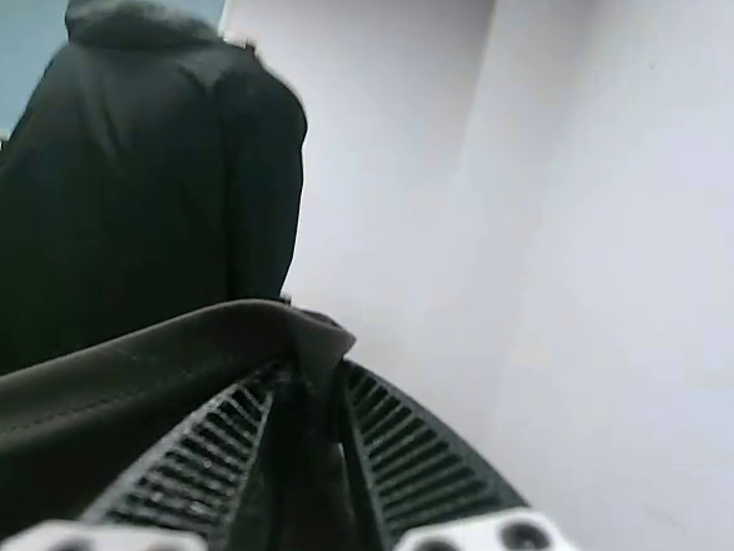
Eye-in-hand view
[request] Let me know the depth of the point at 380,69. In metres, please. Roughly is fine. Leave out the unit.
[reply] 1.6
[request] The point at 542,6 nearer to the lens than the point at 693,183? Return a boolean.
[reply] False
[request] Is it the case that the point at 551,437 is closer to the camera than the point at 357,149? Return a boolean.
[reply] True
[request] Estimate the real-world distance between the point at 380,69 and the point at 693,183. In metres, please. Roughly is fine. Leave out the unit.
[reply] 1.0
